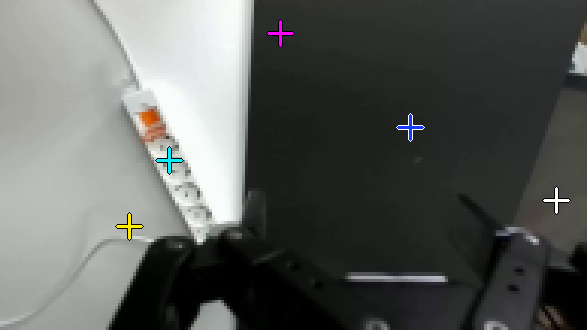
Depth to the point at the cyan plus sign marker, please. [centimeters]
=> 50.7 cm
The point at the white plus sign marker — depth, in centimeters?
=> 172.5 cm
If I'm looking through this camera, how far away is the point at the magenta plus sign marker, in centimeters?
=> 50.7 cm
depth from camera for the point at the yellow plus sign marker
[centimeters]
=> 56.5 cm
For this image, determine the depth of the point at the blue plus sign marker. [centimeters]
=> 60.9 cm
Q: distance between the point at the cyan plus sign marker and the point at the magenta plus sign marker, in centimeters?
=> 25.4 cm
